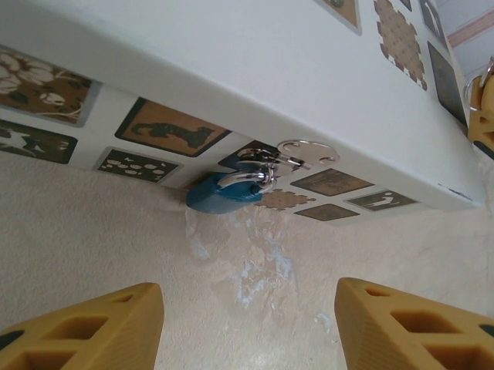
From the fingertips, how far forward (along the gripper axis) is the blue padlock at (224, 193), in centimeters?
The blue padlock at (224, 193): 3.5 centimeters.
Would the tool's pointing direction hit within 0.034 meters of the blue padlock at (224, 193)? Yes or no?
Yes
